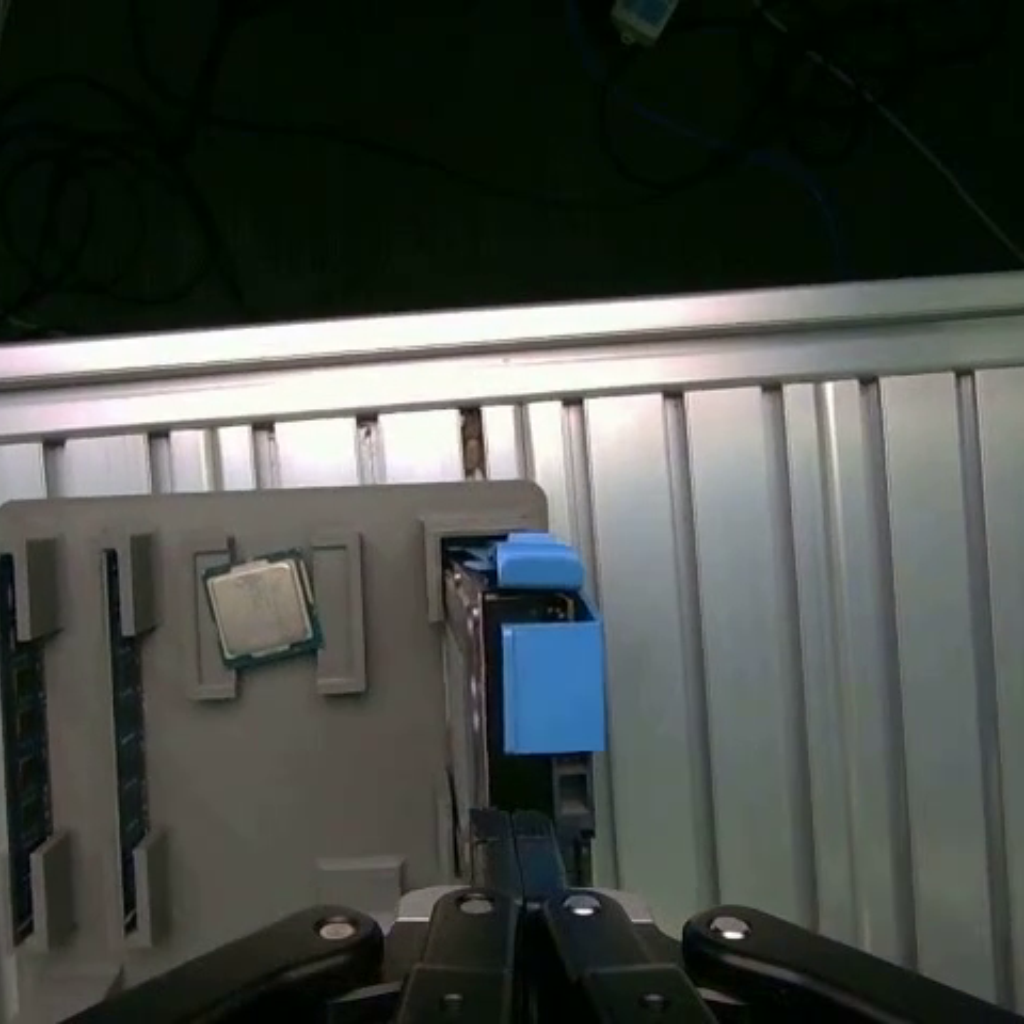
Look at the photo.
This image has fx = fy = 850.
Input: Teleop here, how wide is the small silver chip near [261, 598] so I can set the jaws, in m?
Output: approximately 0.035m
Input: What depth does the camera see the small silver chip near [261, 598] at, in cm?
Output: approximately 30.2cm
